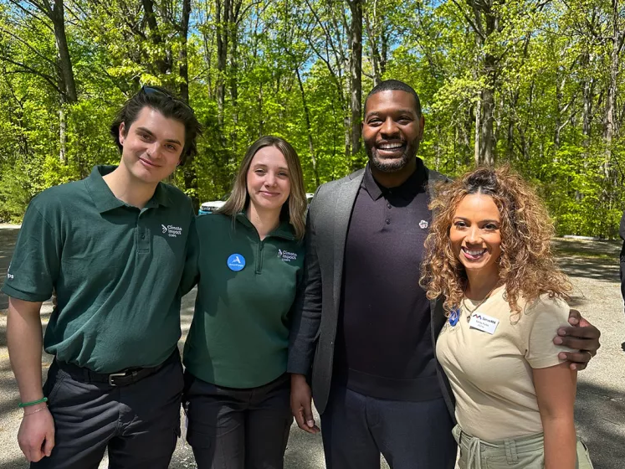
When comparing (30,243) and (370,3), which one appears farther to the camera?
(370,3)

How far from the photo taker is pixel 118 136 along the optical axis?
84.6 inches

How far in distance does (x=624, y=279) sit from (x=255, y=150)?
18.0 ft

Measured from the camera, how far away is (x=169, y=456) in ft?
6.87

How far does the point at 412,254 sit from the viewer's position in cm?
210

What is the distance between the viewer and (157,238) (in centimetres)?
201

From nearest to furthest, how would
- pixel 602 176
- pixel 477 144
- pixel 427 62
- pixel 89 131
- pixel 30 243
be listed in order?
pixel 30 243
pixel 602 176
pixel 89 131
pixel 477 144
pixel 427 62

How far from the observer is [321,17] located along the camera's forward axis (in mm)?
23160

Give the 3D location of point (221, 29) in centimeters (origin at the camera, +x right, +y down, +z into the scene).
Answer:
(-334, -747, 1605)

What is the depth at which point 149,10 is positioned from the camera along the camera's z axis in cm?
1314

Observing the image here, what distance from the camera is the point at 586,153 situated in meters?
13.7

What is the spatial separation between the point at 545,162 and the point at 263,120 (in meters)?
10.9

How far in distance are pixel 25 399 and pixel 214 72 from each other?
64.3 feet

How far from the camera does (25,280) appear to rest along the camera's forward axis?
1.78m

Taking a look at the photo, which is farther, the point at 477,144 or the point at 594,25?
the point at 477,144

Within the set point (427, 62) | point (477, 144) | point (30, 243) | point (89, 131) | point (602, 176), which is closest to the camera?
point (30, 243)

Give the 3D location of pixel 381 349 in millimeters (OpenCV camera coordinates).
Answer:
(329, 547, 2108)

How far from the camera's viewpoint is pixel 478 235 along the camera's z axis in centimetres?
178

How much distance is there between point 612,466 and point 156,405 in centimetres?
326

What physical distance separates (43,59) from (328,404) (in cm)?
2382

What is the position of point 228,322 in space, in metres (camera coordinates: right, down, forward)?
(-0.41, 0.42, 2.13)

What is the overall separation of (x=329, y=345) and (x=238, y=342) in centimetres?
44

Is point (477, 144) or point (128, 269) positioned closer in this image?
point (128, 269)
